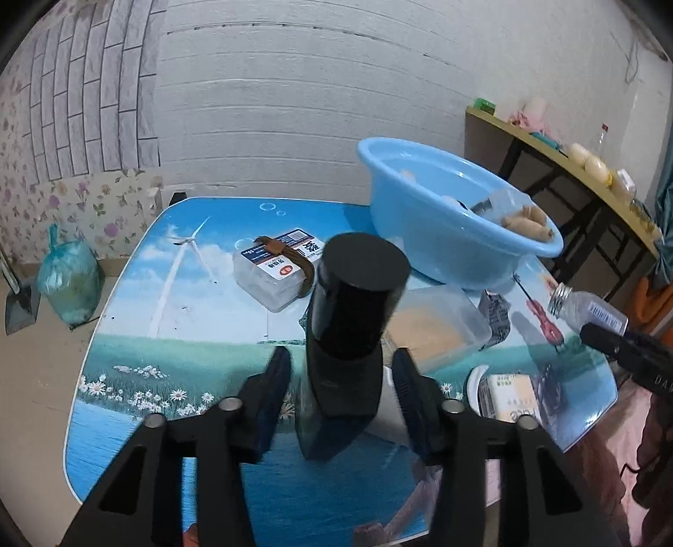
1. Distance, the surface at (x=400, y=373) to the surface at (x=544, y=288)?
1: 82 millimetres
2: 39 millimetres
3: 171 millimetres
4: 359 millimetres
4
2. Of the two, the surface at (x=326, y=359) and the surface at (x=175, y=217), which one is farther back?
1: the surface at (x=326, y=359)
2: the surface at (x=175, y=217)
2
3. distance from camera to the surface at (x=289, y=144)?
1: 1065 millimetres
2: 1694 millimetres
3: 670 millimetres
3
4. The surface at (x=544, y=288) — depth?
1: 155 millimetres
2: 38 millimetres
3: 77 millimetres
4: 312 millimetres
4
